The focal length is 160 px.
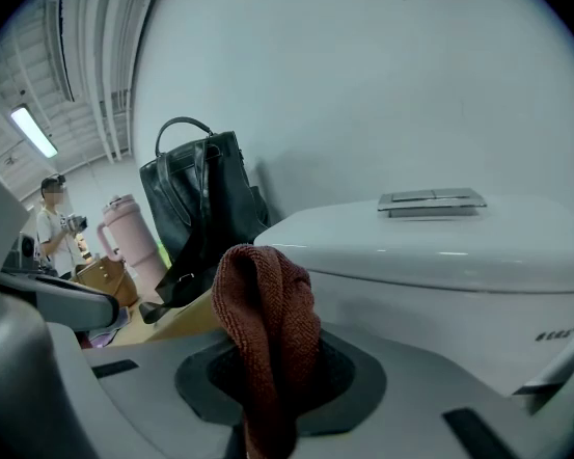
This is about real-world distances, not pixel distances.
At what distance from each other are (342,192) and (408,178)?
127 millimetres

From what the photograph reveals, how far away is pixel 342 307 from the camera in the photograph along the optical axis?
133 mm

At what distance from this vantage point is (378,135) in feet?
0.726

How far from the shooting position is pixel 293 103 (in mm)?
285

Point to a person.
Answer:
(54, 224)

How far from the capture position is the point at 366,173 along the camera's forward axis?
0.262 meters

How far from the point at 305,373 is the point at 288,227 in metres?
0.155

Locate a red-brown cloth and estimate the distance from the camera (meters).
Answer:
[265,323], 0.073 meters

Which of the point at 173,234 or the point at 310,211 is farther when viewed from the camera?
the point at 173,234

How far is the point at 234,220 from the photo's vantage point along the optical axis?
0.322 metres

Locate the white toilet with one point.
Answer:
[441, 250]

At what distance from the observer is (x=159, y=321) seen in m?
0.195

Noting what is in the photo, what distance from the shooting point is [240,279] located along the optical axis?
8.2 centimetres

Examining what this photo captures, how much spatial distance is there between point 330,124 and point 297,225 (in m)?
0.218

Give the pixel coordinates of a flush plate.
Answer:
(431,200)

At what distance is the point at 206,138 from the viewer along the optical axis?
0.978 ft

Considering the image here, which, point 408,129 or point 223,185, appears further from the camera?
point 223,185

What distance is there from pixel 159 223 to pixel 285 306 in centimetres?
36.1

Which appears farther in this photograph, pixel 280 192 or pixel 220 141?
pixel 280 192

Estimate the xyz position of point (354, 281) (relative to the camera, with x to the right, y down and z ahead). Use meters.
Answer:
(0.052, 0.040, 0.111)

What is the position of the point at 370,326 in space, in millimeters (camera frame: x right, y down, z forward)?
(77, 88, 119)
